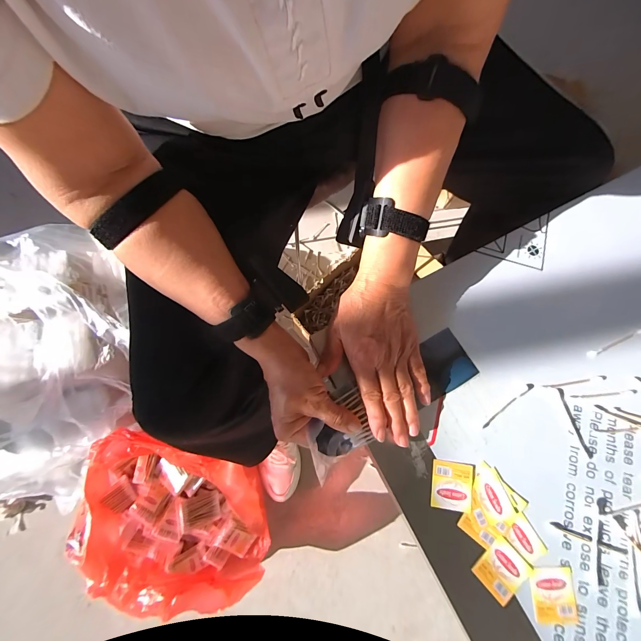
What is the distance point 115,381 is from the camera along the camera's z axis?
55.9 centimetres

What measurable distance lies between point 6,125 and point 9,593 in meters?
1.016

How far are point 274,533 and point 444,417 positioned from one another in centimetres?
57.5

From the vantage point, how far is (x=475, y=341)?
13.24 inches

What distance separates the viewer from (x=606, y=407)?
12.54 inches

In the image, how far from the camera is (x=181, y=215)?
0.828 ft

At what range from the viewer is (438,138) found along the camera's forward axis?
0.803 ft

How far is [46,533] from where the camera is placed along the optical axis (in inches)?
26.41

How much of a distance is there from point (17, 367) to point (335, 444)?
60.4 centimetres

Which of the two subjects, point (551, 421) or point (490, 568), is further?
point (551, 421)

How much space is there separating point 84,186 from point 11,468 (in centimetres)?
67.2

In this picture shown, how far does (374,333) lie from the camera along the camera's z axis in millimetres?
292

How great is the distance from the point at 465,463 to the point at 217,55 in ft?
1.248

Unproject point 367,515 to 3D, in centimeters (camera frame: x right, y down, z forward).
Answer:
(11.2, 46.7, 70.3)

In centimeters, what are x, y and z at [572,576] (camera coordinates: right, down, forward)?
(23.9, 24.3, 27.8)

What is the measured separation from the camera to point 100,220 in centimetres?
22.1

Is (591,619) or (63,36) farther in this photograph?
(591,619)

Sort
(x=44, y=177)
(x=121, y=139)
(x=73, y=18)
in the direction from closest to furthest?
1. (x=73, y=18)
2. (x=44, y=177)
3. (x=121, y=139)

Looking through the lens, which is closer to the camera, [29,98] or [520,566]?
[29,98]

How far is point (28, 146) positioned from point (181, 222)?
0.096m

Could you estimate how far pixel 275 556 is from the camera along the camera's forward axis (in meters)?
0.673

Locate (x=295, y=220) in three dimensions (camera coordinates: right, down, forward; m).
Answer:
(-0.030, -0.121, 0.355)

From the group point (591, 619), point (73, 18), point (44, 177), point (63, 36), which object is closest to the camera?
point (73, 18)
